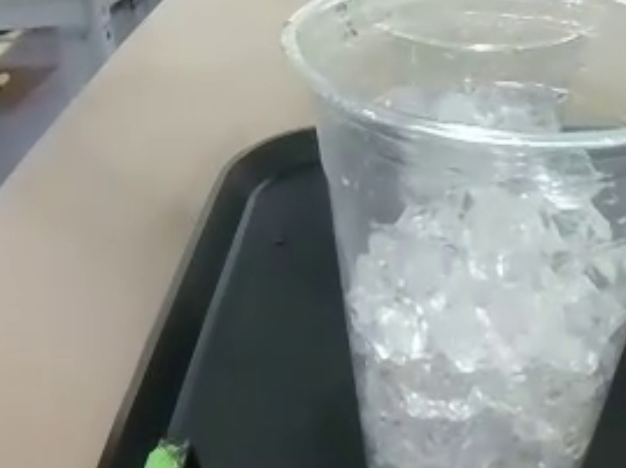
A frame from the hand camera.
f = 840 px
1. please estimate depth for the point at <19, 73>
Options: 552.7 centimetres | 293.0 centimetres | 1042.4 centimetres
293.0 centimetres
2. How much distance separates the camera from the point at <624, 91>?
Options: 31.2 centimetres | 6.5 centimetres | 18.5 centimetres | 10.9 centimetres
18.5 centimetres
3. Between the point at <515, 373> and the point at <322, 420>, how far is it?
Options: 12.7 centimetres | 23.9 centimetres
12.7 centimetres
4. What is the depth value of the point at <592, 71>?
Options: 13.6 centimetres | 19.1 centimetres
19.1 centimetres
5. Quick one: depth of the point at <154, 369>?
Options: 29.5 centimetres | 14.3 centimetres | 60.8 centimetres
29.5 centimetres
